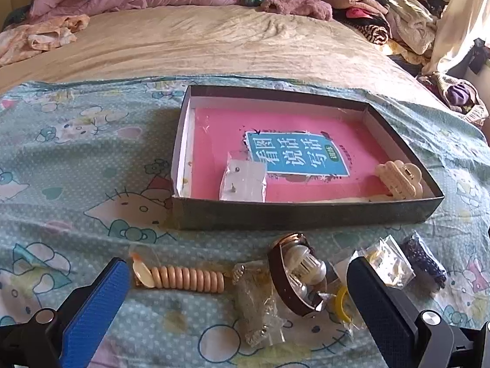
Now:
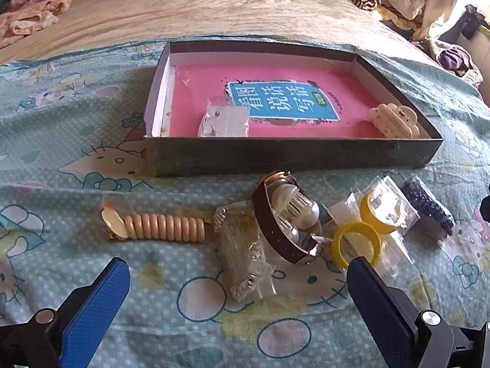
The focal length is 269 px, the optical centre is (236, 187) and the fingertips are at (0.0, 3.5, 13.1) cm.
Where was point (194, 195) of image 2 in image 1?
[216, 251]
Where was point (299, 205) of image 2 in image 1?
[309, 265]
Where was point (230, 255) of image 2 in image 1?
[246, 307]
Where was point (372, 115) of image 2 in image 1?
[379, 171]
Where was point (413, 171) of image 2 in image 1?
[414, 226]
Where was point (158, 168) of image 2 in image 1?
[182, 222]
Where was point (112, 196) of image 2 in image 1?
[139, 248]
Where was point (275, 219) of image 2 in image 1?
[287, 277]
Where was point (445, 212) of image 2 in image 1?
[439, 267]
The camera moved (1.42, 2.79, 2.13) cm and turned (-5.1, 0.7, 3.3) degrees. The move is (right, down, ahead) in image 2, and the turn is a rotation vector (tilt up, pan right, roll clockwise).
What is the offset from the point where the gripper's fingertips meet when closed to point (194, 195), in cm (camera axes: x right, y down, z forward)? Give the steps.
Match in image 1: (216, 251)
Lens distortion: small
Without the rotation = (216, 251) rotated by (5.1, -0.7, -3.3) degrees = (216, 227)
Parallax in y = 227 - 195 = 32 px
Pixels from centre = 227 - 187 = 40 px
Depth = (focal length · move down - pixels from centre · move ahead) / parallax = (269 · 2.79 - 40 · 2.13) / 32 = (750.51 - 85.2) / 32 = 665.31 / 32 = 20.8 cm
Right of the camera = (x - centre x) · depth / focal length = (194 - 236) · 20.8 / 269 = -3.2 cm
Down from the camera = (y - centre y) · depth / focal length = (195 - 187) · 20.8 / 269 = 0.6 cm
Offset = (right, down, depth) - fingertips = (-3.2, 0.6, 20.8) - (0.0, 3.5, 13.1) = (-3.2, -2.9, 7.7) cm
Between the fingers? no
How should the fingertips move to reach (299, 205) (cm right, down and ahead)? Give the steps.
Match in image 1: (309, 265)
Lens distortion: too large to triangulate
Estimated depth ≈ 18.6 cm
Right of the camera ≈ 4.5 cm
Down from the camera ≈ 1.2 cm
Offset = (right, down, depth) - fingertips = (4.5, 1.2, 18.6) - (0.0, 3.5, 13.1) = (4.5, -2.3, 5.5) cm
Between the fingers? no
